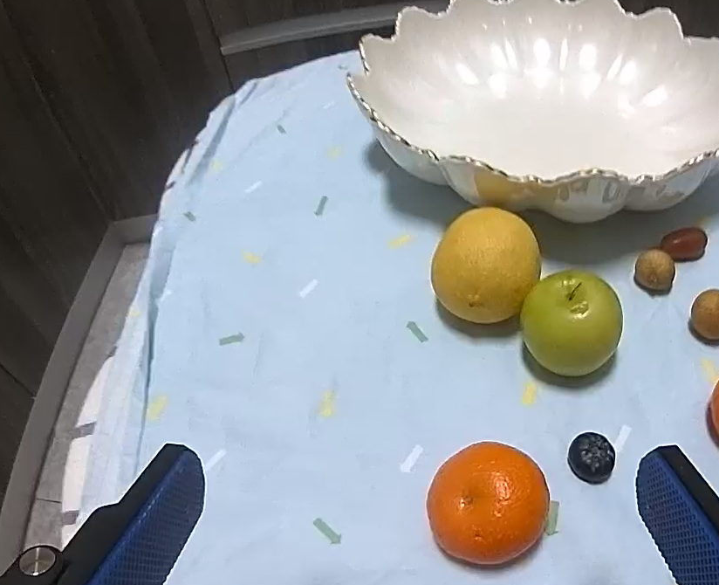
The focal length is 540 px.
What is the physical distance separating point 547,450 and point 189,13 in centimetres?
81.2

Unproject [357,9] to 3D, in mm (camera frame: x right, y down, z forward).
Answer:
(-12, -427, 735)

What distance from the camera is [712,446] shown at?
0.650 ft

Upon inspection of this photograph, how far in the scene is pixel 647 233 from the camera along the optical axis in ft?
0.947

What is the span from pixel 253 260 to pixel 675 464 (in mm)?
278

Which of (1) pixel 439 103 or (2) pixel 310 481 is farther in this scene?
(1) pixel 439 103

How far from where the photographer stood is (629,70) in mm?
377

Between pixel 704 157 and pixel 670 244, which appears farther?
pixel 670 244

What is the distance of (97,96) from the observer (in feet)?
2.801

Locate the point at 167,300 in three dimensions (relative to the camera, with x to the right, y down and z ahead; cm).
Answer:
(-11.9, 0.5, 31.9)

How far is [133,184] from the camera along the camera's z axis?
1011mm

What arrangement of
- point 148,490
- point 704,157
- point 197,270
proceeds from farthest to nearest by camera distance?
point 197,270
point 704,157
point 148,490

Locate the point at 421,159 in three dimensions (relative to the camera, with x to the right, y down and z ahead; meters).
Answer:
(0.033, -0.073, 0.287)

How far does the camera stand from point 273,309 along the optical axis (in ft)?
0.989

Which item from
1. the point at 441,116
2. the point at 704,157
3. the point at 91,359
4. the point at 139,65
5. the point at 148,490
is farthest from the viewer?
the point at 91,359

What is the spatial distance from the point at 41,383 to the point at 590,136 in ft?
3.043

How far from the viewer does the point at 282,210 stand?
1.168 ft

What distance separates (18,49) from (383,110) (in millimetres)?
822

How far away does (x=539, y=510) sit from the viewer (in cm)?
17.5

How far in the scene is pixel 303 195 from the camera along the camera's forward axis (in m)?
0.363

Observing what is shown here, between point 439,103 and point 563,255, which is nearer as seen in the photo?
point 563,255

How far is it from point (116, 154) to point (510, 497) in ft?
3.281

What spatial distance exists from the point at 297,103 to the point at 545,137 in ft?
0.711
